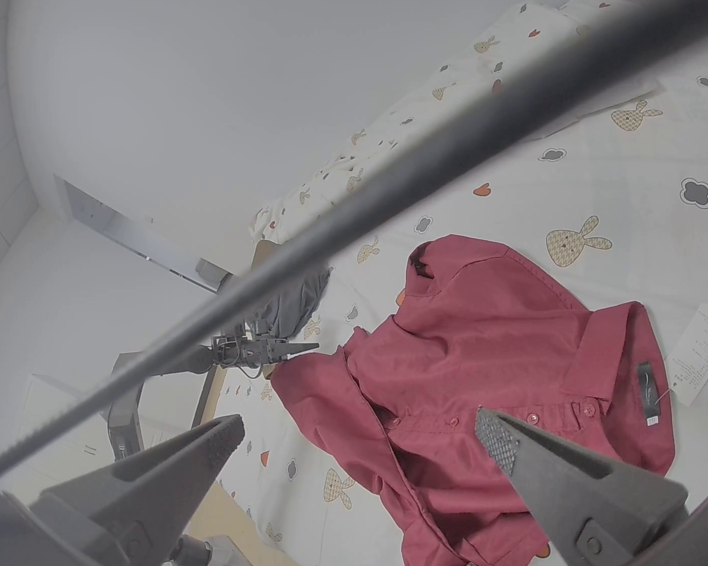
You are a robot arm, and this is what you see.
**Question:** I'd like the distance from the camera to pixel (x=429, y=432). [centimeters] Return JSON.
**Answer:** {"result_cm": 28.7}

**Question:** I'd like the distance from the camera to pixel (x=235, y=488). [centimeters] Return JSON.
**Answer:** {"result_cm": 63.0}

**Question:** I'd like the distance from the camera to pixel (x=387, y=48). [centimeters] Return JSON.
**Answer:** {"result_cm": 75.4}

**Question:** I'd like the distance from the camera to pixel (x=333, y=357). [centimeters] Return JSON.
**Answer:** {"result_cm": 47.9}

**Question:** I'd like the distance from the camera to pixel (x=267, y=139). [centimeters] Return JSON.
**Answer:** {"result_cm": 116.7}

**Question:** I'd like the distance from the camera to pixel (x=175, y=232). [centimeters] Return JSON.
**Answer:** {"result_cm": 199.2}

